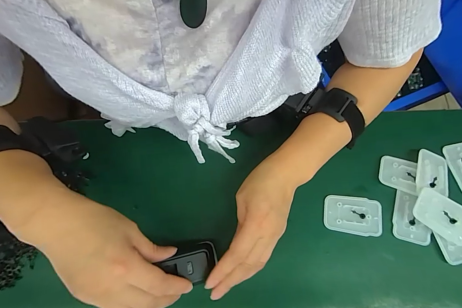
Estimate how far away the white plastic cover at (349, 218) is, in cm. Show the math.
Edges: (323, 213), (382, 218)
Actual size ≈ 7.3 cm
Size in the image = √((382 − 323)² + (218 − 213)²) = 59 px
Focal length ≈ 240 px
Distance = focal length × actual size ÷ size in the image = 240 × 7.3 ÷ 59 = 29.7 cm
